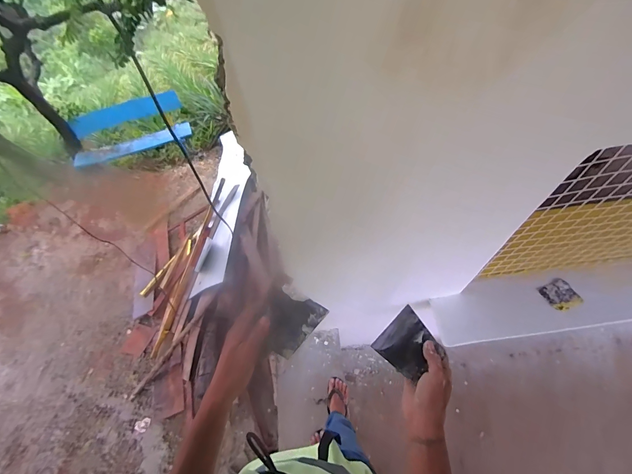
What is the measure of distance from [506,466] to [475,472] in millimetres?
168

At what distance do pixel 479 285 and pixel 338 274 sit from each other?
63.7cm

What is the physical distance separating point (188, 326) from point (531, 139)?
8.580ft

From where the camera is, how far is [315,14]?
0.507 metres

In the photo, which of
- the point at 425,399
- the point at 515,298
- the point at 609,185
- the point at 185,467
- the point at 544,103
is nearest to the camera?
the point at 185,467

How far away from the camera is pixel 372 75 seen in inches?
37.86

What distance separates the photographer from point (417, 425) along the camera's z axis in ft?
1.424

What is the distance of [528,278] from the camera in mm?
1294

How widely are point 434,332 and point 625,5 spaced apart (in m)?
1.210

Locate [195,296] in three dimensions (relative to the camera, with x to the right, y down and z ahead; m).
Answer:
(-1.065, 0.527, 2.637)

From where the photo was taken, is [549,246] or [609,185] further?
[549,246]

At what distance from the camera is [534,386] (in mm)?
1692

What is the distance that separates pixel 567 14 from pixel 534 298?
1030 mm

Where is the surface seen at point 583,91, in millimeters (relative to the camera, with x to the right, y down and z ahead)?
(856, -468, 952)

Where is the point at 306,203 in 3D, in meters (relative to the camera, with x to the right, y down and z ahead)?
(-0.041, -0.155, 1.380)

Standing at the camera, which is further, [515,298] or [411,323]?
[515,298]

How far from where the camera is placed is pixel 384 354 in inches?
19.24

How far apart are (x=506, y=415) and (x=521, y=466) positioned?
0.229 m

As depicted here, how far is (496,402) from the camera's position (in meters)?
1.718

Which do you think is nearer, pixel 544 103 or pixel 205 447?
pixel 205 447

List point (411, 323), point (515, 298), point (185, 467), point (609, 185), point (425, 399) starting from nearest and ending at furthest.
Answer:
point (185, 467), point (425, 399), point (411, 323), point (609, 185), point (515, 298)

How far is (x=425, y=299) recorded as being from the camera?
1.305m

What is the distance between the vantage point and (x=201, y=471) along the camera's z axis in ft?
1.276
